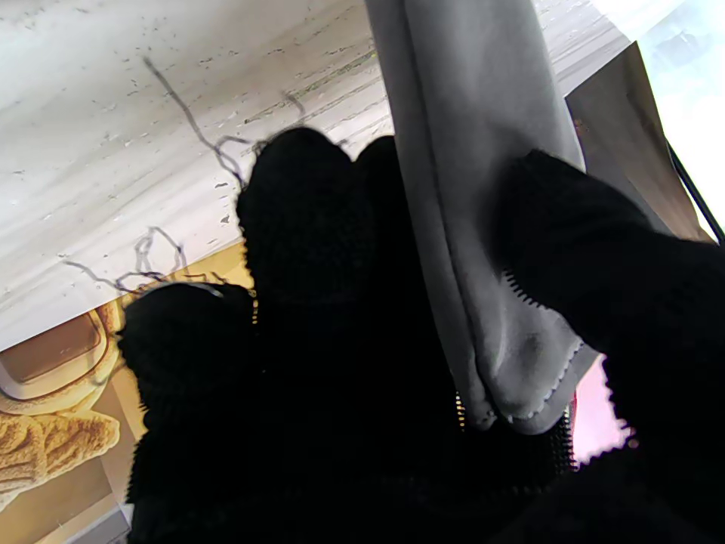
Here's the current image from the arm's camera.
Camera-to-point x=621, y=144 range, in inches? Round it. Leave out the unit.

36

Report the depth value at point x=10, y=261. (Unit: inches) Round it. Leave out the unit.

12

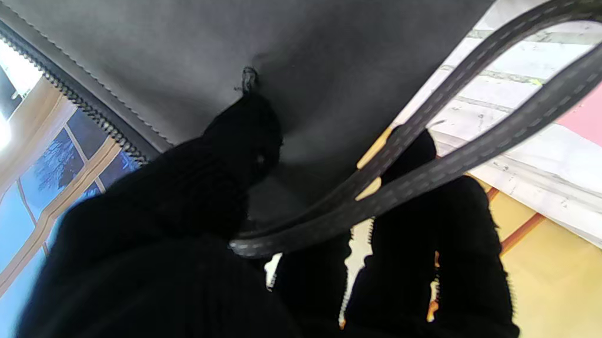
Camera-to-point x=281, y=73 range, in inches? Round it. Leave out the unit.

5

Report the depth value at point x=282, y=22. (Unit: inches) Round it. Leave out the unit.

4

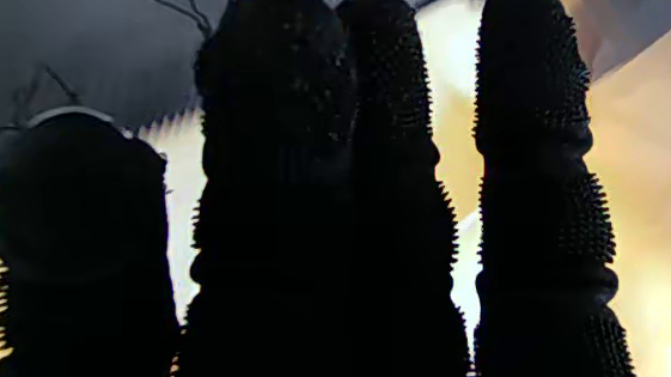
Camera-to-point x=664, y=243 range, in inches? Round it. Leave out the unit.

31

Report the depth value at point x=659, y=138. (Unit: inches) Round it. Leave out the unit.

33

